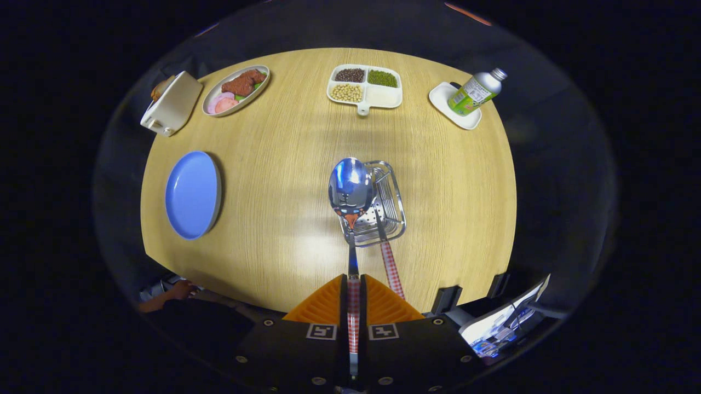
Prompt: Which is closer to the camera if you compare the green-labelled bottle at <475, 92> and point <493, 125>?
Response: Looking at the green-labelled bottle at <475, 92> and point <493, 125>, what sits nearer the lens is the green-labelled bottle at <475, 92>.

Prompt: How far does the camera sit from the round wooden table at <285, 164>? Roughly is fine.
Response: The camera sees the round wooden table at <285, 164> at a depth of 295 millimetres.

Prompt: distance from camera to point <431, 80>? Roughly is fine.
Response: Seen from the camera, point <431, 80> lies at a depth of 314 millimetres.

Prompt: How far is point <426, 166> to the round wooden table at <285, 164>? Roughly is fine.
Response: The round wooden table at <285, 164> lies at a distance from point <426, 166> of about 254 millimetres.

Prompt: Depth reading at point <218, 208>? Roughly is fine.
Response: Looking through the camera, point <218, 208> is about 273 millimetres away.

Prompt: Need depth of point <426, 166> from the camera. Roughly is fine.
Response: The range from the camera to point <426, 166> is 302 millimetres.

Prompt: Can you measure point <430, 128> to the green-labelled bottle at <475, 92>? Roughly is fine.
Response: In the real scene, point <430, 128> and the green-labelled bottle at <475, 92> are separated by 140 millimetres, point to point.

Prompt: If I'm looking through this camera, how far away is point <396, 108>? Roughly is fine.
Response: From where the picture was taken, point <396, 108> is about 303 millimetres away.

